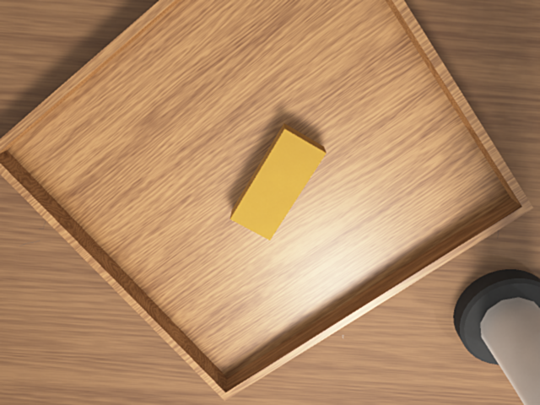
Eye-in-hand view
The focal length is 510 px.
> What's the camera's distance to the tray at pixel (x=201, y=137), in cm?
41 centimetres.
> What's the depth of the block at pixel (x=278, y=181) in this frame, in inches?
16 inches.
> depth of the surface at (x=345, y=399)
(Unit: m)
0.50 metres.
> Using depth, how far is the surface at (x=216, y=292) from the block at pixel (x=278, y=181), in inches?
5 inches.
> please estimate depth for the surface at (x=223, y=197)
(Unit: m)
0.43 metres.
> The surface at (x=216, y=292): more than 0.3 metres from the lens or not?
Yes.
